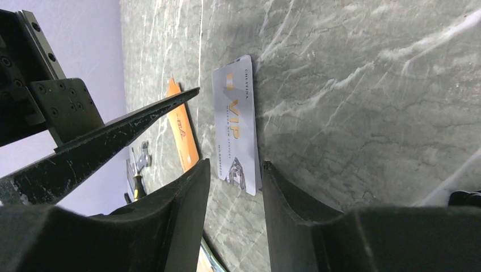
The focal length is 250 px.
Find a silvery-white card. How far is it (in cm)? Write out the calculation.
Pixel: (236, 138)
Opposite edges: (231, 63), (239, 187)
Apparent size = √((239 - 231)² + (187 - 63)²) = 124 px
True size ≈ 8.8 cm
Distance = focal length · true size / apparent size = 250 · 8.8 / 124 = 17.7 cm
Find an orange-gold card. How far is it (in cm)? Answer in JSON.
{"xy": [177, 116], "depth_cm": 28.2}
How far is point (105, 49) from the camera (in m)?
0.632
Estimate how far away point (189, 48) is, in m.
0.240
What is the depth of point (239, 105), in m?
0.164
